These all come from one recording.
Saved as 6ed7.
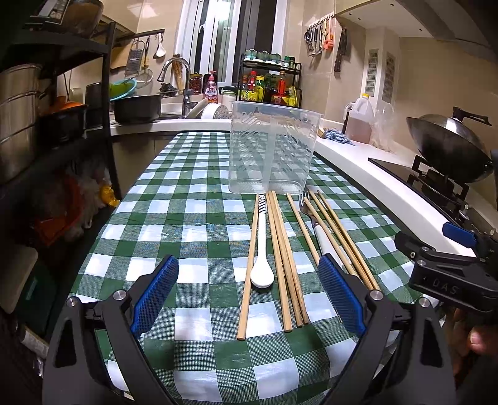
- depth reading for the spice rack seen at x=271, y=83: 108.5 cm
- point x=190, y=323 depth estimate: 13.2 cm
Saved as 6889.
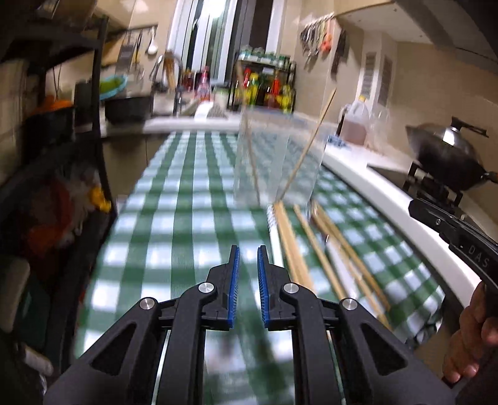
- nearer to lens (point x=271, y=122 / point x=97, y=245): point x=271, y=122
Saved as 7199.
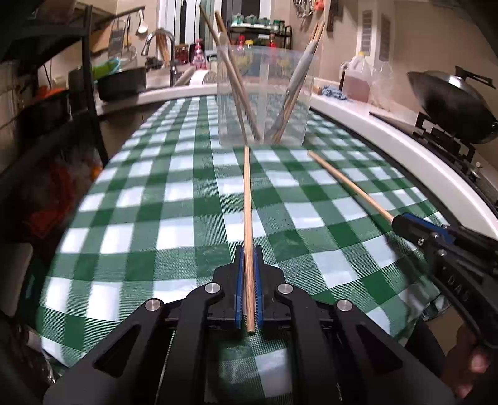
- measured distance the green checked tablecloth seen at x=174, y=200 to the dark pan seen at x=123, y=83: 65.0 cm
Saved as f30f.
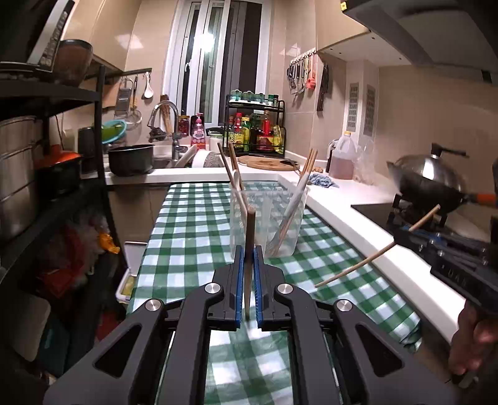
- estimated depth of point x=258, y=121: 123.8 cm
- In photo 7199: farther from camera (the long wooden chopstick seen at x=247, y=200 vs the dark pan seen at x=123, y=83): the dark pan
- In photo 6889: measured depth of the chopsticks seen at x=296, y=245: 24.6 cm
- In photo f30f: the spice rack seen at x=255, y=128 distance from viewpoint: 124.2 cm
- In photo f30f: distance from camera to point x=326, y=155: 95.9 cm
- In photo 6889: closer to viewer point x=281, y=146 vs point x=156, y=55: point x=281, y=146
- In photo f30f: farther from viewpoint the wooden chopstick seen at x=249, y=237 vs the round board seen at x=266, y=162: the round board
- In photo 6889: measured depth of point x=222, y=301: 7.2 cm
